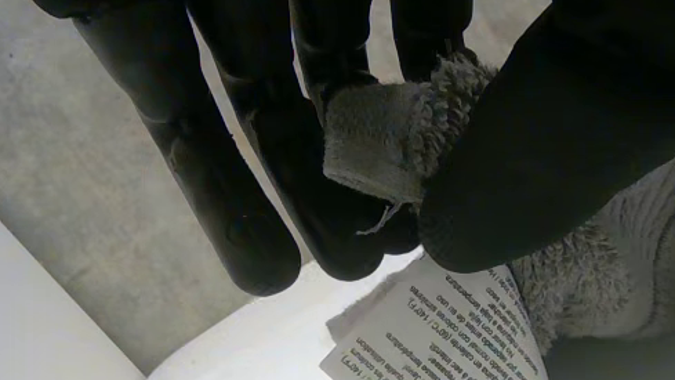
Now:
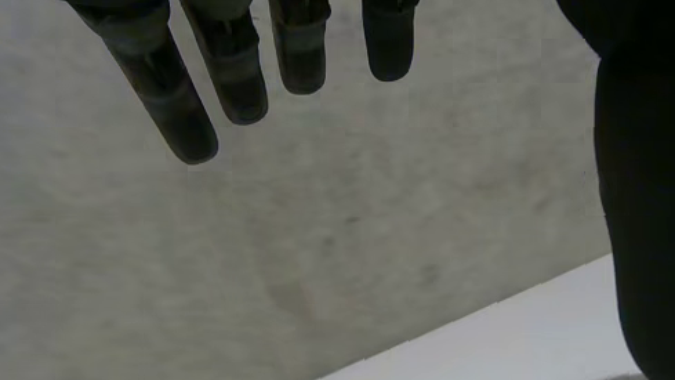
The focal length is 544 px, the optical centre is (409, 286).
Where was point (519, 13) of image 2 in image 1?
out of view
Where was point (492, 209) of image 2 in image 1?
out of view
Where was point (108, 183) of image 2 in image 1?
out of view
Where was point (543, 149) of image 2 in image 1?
out of view
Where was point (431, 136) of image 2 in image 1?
out of view
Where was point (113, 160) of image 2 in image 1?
out of view
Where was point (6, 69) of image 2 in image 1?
out of view
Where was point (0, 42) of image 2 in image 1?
out of view
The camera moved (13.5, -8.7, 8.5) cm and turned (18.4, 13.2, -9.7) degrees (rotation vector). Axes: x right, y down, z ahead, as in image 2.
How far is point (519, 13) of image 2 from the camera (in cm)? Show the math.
In image 1: out of view, so can't triangulate
Estimated depth ≈ 75.5 cm
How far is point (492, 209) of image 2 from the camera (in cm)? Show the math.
In image 1: out of view, so can't triangulate
Estimated depth ≈ 74.8 cm
